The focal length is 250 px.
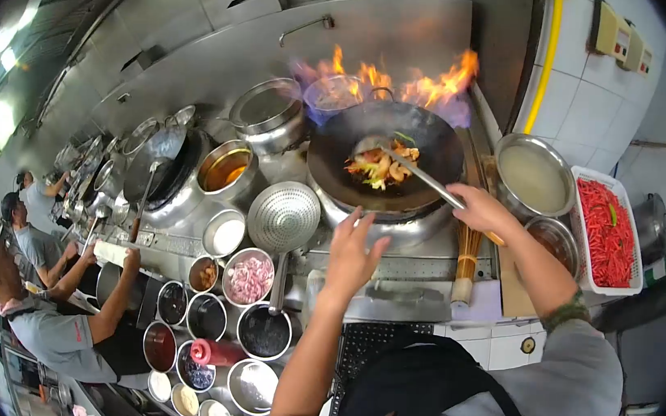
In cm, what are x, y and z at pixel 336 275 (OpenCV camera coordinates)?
(0.6, 10.5, 38.0)

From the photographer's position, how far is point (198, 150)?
100.6cm

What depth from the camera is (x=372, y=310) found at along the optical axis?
604 millimetres

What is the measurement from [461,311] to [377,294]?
22.9 cm

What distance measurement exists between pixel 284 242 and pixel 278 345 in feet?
1.051

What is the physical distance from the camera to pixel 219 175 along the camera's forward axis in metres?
0.854

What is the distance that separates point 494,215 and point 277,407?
47.2 cm

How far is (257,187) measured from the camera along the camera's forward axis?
827 mm

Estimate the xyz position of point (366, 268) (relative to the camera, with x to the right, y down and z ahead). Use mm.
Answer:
(54, 98, 396)

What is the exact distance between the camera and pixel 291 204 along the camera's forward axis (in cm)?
82.3

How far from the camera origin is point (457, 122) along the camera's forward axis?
2.264 feet

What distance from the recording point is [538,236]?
1.594ft

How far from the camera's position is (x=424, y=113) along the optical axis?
746 mm

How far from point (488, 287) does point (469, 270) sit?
81 mm

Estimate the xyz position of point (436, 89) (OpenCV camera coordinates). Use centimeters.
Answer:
(35.3, -40.3, 72.9)

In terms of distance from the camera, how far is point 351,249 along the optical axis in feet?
1.300
